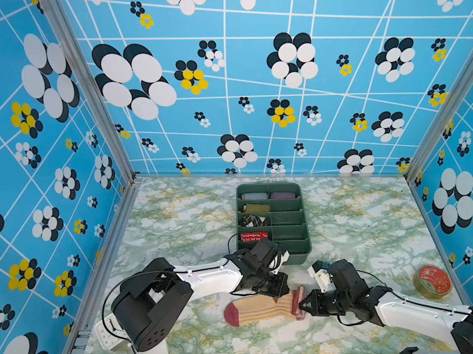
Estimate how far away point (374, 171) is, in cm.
124.9
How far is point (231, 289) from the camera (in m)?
0.64
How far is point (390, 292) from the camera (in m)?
0.64
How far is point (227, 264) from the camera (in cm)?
63.8
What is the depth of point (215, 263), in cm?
61.8
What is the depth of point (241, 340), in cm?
82.4
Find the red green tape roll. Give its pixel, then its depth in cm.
(435, 279), 89.5 cm
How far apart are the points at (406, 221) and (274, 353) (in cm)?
67.5
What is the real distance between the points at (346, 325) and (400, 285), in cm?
30.2
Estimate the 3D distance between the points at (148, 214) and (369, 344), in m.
0.85
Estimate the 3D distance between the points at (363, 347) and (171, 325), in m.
0.58
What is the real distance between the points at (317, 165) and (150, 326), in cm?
94.4
